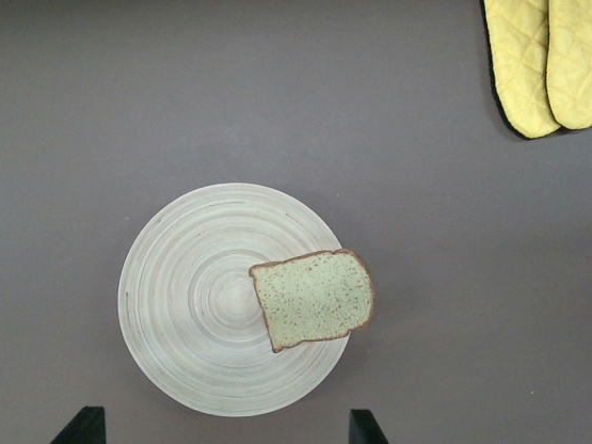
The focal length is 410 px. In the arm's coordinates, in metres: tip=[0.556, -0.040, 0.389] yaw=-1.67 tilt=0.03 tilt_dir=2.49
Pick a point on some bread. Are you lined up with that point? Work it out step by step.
Bread: at (317, 296)
Where the gripper would land: (252, 276)
Gap right in the image ≈ 0.080 m
Gap up in the image ≈ -0.022 m
Image right, in the arm's axes = (cos(yaw), sin(yaw)) = (cos(-1.67), sin(-1.67)) = (-0.099, -0.995)
Image up, in the arm's axes = (-sin(yaw), cos(yaw)) = (0.995, -0.099)
Move = gap right × image right + gap up × image up = 0.080 × (-0.099, -0.995) + (-0.022) × (0.995, -0.099) = (-0.030, -0.077) m
Goal = tip + move = (0.556, -0.040) + (-0.030, -0.077) = (0.526, -0.117) m
Distance to move = √((-0.030)² + (-0.077)²) = 0.083 m
Lined up (within 0.02 m)? 0.083 ≥ 0.02, so no
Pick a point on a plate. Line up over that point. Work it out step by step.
Plate: at (195, 335)
Where the gripper would land: (252, 276)
Gap right in the image ≈ -0.076 m
Gap up in the image ≈ -0.080 m
Image right, in the arm's axes = (cos(yaw), sin(yaw)) = (cos(-1.67), sin(-1.67)) = (-0.099, -0.995)
Image up, in the arm's axes = (-sin(yaw), cos(yaw)) = (0.995, -0.099)
Move = gap right × image right + gap up × image up = -0.076 × (-0.099, -0.995) + (-0.080) × (0.995, -0.099) = (-0.072, 0.084) m
Goal = tip + move = (0.556, -0.040) + (-0.072, 0.084) = (0.484, 0.044) m
Distance to move = √((-0.072)² + 0.084²) = 0.111 m
Already lined up (within 0.02 m)? 0.111 ≥ 0.02, so no
